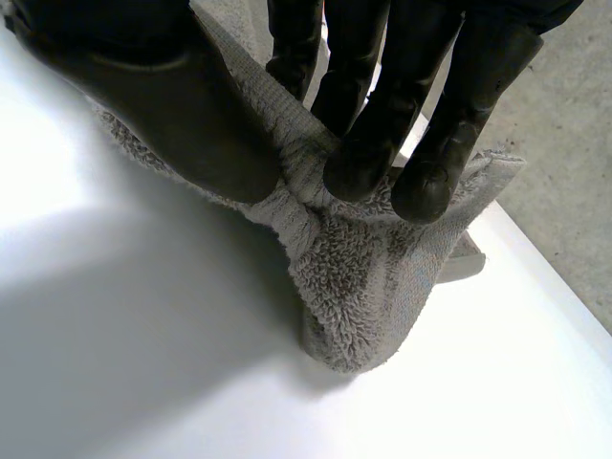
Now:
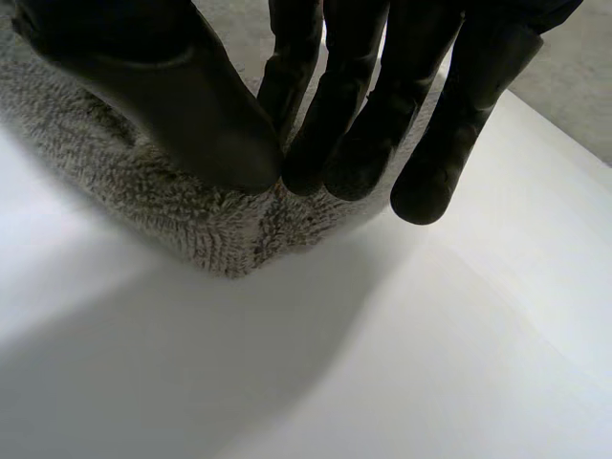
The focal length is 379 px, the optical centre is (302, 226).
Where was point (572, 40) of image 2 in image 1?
[538, 147]
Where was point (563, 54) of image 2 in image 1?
[529, 158]
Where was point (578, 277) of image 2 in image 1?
[514, 406]
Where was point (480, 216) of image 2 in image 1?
[430, 328]
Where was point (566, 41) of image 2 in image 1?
[533, 146]
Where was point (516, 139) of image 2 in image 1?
[477, 234]
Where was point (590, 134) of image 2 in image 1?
[541, 235]
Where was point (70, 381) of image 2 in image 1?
out of view
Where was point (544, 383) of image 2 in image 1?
out of view
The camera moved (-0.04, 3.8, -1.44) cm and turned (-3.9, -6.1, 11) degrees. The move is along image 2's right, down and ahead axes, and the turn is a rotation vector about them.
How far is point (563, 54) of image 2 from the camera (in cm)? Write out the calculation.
In image 1: (529, 158)
Lens distortion: small
With the camera's turn undone = (529, 158) rotated by (3.9, 6.1, -11) degrees = (571, 75)
Parallax in y = 75 - 54 = 21 px
Pixels from centre = 75 - 226 = -151 px
Depth = (focal length * move down - pixels from centre * move ahead) / parallax = (379 * 3.8 - (-151) * (-1.44)) / 21 = (1440.2 - 217.44) / 21 = 1222.76 / 21 = 58.2 cm
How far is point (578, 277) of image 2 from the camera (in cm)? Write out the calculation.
In image 1: (514, 406)
Lens distortion: small
With the camera's turn undone = (514, 406) rotated by (3.9, 6.1, -11) degrees = (594, 338)
Parallax in y = 338 - 277 = 61 px
Pixels from centre = 338 - 226 = 112 px
Depth = (focal length * move down - pixels from centre * move ahead) / parallax = (379 * 3.8 - 112 * (-1.44)) / 61 = (1440.2 - (-161.28)) / 61 = 1601.48 / 61 = 26.3 cm
